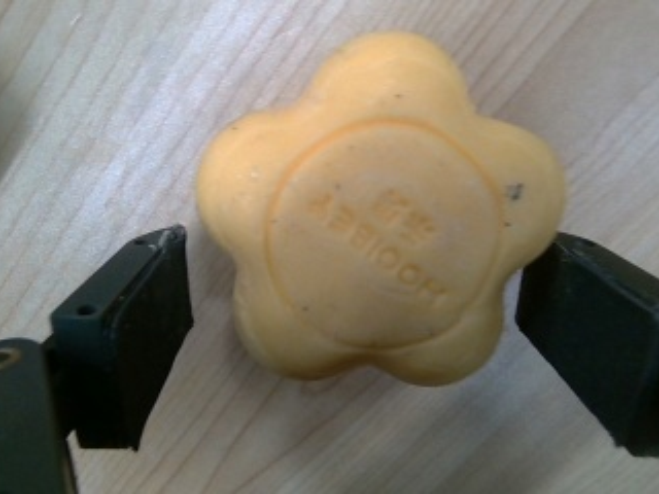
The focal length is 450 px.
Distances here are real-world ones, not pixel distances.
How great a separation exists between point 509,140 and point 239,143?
40mm

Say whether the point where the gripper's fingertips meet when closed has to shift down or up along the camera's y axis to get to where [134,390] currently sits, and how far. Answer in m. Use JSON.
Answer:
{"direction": "down", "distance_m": 0.020}

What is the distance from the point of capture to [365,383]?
0.117m

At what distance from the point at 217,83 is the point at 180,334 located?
0.055m

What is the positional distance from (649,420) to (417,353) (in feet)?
0.113

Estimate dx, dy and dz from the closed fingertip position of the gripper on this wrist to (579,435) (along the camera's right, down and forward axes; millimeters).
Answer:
(63, 49, 11)

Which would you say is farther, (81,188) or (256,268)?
(81,188)

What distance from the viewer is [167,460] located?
0.396 ft

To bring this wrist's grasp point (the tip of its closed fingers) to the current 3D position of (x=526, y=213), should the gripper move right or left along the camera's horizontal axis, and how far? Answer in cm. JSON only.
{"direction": "right", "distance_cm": 2.5}

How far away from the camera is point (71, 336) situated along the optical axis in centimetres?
6.0

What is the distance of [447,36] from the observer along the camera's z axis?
9.8 centimetres

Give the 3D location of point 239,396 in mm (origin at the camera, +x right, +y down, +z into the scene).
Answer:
(-24, 39, 117)

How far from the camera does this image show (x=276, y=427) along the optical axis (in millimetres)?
119

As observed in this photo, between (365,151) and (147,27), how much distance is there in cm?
6.4

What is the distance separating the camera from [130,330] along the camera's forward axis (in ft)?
0.215

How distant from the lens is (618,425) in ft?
0.229

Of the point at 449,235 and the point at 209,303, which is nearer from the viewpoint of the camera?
the point at 449,235

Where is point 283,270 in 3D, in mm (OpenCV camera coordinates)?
(-7, 3, 66)

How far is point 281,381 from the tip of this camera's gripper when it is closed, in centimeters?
3.8

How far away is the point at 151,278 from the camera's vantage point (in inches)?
2.86

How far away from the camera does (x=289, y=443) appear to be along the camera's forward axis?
0.396 ft

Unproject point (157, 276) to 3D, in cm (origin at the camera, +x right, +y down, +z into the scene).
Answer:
(-2.9, 0.5, 7.5)

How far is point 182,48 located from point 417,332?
3.02 inches

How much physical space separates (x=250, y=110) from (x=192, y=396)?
0.244 ft

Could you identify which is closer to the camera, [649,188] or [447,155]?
[447,155]
